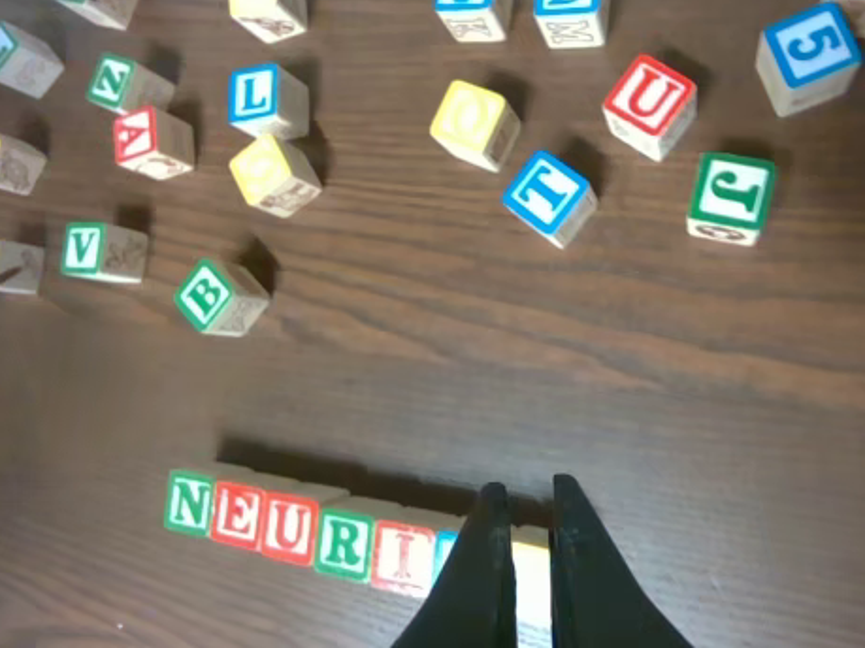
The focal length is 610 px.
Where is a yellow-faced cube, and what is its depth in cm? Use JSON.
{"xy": [277, 179], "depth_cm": 31.8}
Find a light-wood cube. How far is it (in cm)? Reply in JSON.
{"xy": [0, 161], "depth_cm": 38.4}
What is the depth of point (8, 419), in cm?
39.2
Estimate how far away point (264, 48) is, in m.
0.368
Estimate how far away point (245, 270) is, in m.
0.347
